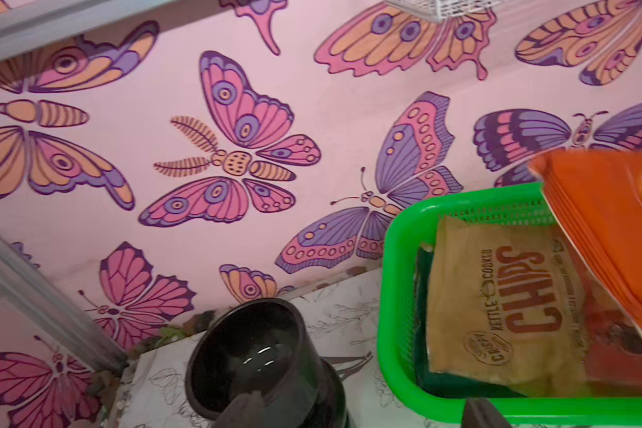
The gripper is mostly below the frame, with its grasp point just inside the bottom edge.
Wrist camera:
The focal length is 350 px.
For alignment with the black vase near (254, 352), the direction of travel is left.
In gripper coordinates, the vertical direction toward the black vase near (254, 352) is down.
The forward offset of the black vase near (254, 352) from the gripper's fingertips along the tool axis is 160 millimeters.
